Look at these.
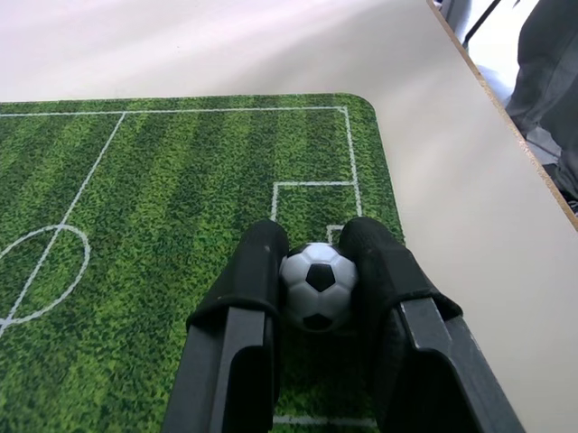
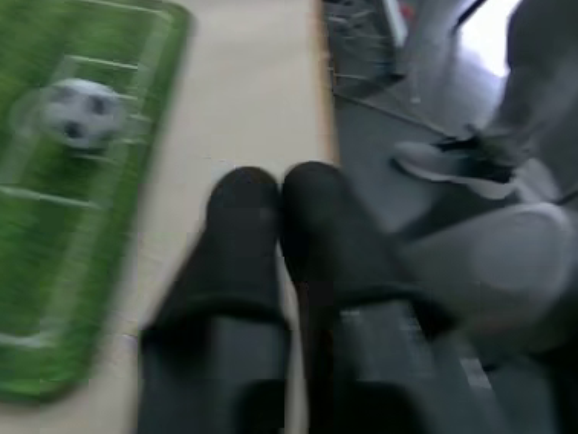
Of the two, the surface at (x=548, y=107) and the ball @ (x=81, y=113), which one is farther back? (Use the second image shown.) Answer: The surface at (x=548, y=107)
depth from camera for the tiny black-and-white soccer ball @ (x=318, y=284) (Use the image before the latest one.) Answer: Roughly 7.7 cm
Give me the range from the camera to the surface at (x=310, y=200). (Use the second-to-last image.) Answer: Roughly 12.7 cm
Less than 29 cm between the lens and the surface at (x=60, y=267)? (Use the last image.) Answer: Yes
